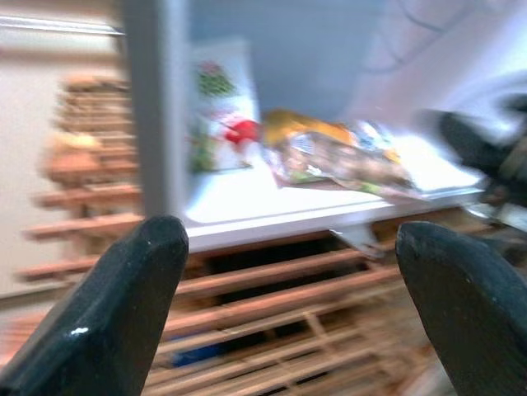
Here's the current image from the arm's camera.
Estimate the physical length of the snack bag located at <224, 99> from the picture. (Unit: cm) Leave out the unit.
12
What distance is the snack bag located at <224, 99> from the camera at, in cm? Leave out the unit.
30
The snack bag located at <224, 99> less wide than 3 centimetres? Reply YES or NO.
NO
